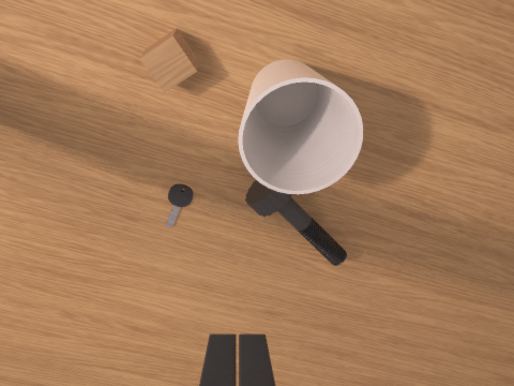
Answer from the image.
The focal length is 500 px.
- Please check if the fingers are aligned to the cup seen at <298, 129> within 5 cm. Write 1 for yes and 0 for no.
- 0
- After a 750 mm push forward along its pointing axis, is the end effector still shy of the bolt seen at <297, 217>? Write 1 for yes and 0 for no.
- 0
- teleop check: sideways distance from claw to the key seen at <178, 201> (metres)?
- left: 0.061 m
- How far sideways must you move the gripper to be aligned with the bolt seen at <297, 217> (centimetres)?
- right: 5.5 cm
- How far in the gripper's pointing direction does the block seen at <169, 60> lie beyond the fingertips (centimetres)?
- approximately 32.4 cm
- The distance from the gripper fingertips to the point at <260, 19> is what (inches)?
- approximately 14.2 in
